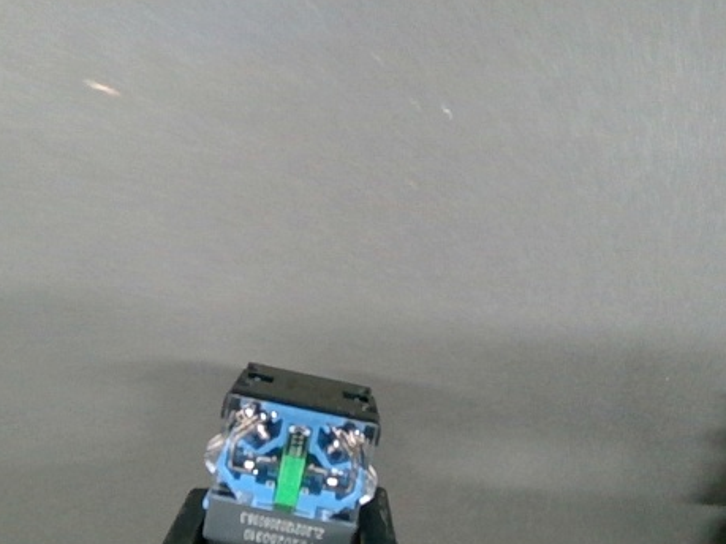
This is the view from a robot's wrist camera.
depth from camera for the point at column 306, row 144
Use cm. No need to be exact.
19cm
Now find how far the point at column 706, row 279 is from the point at column 306, row 144. Use cm. No need to be exact.
14cm
Depth of the point at column 423, row 59 from the viewer (cm)? No need to be exact.
19cm
How far into the scene is the point at column 158, row 415, counting from the camera (cm)? No need to be exact.
20cm
